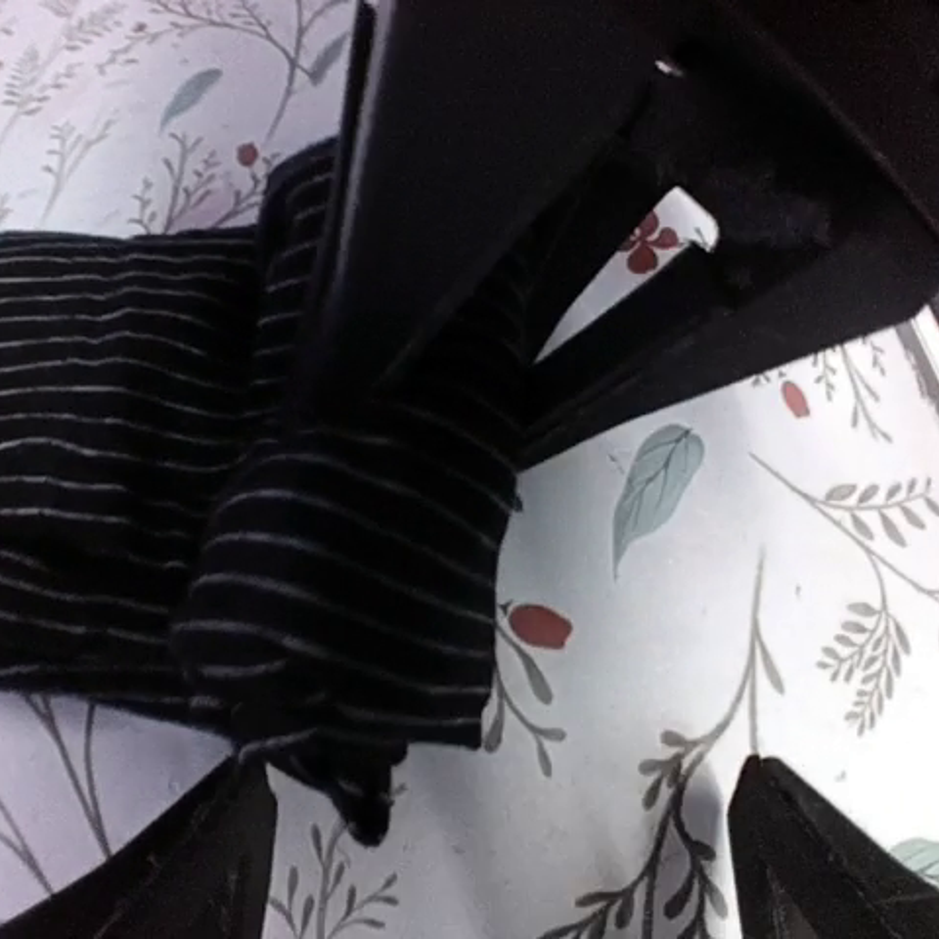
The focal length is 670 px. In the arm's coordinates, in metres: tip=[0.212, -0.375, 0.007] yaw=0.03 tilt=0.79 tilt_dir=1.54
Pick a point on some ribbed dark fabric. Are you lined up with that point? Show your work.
Ribbed dark fabric: pixel (124, 527)
Going straight down, the gripper lands at: (499, 791)
Offset right in the image ≈ -0.057 m
Offset up in the image ≈ 0.038 m
Image right, in the arm's axes = (cos(yaw), sin(yaw)) = (cos(0.03), sin(0.03)) = (1.000, 0.030)
Image up, in the arm's axes = (-sin(yaw), cos(yaw)) = (-0.030, 1.000)
Move = offset right × image right + offset up × image up = -0.057 × (1.000, 0.030) + 0.038 × (-0.030, 1.000) = (-0.058, 0.036) m
Goal = tip + move = (0.212, -0.375) + (-0.058, 0.036) = (0.154, -0.339) m
Distance to move = √((-0.058)² + 0.036²) = 0.068 m
Lined up (within 0.02 m)? 0.068 ≥ 0.02, so no
